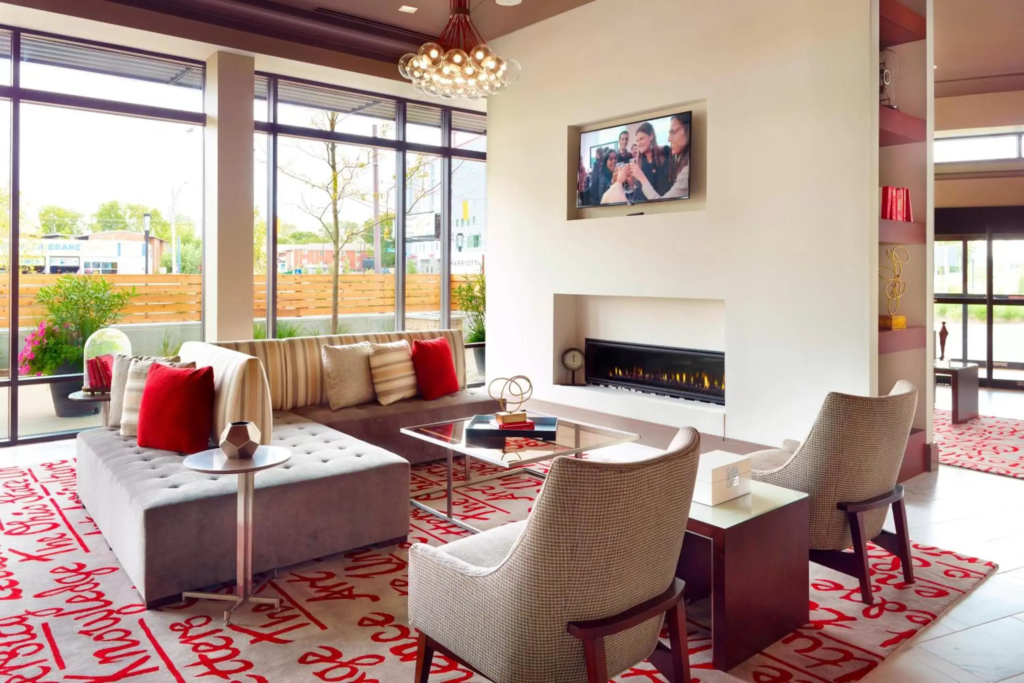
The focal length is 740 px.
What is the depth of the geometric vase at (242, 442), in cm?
274.8
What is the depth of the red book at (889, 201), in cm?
455.5
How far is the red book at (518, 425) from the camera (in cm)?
403.1
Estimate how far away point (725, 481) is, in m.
2.734
